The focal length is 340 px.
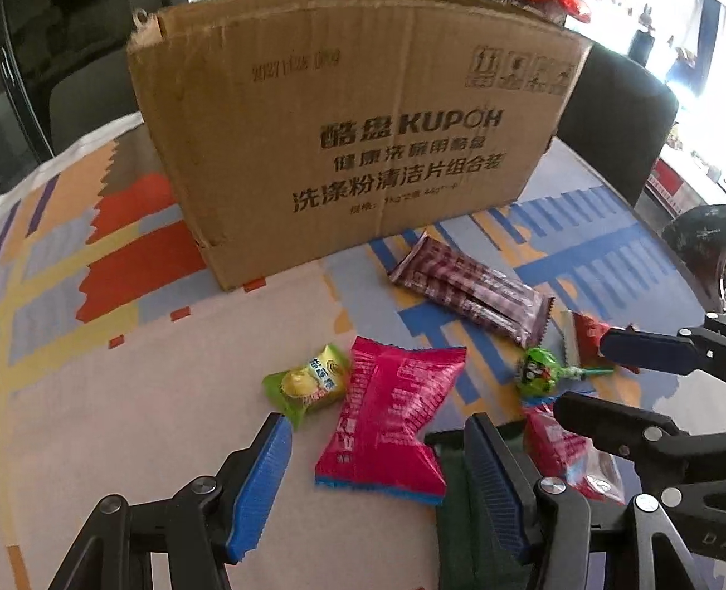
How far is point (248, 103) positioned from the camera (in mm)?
109

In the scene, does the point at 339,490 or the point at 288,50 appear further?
the point at 339,490

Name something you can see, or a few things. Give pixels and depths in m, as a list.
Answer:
- dark green pack (466,538): 0.115 m
- pink packet (393,415): 0.131 m
- yellow-green candy (310,382): 0.151 m
- cardboard box (360,137): 0.145 m

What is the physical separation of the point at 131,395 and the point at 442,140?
221mm

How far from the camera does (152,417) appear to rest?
15.2cm

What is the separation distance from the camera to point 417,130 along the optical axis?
15.4 cm

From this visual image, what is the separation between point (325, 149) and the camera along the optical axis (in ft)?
0.470

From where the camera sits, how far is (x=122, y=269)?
209 millimetres

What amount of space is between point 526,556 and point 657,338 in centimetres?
12.7

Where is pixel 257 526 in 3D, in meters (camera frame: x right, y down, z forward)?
(-0.029, 0.059, 0.071)

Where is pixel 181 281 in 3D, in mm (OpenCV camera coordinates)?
(-118, -12, 202)

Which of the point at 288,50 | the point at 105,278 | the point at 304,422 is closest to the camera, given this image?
the point at 288,50

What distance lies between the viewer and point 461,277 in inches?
7.71

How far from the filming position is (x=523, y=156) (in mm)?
202

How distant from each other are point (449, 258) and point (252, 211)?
11.8 cm

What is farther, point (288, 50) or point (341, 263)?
point (341, 263)

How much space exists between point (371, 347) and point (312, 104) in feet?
0.379

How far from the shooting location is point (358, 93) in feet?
0.409
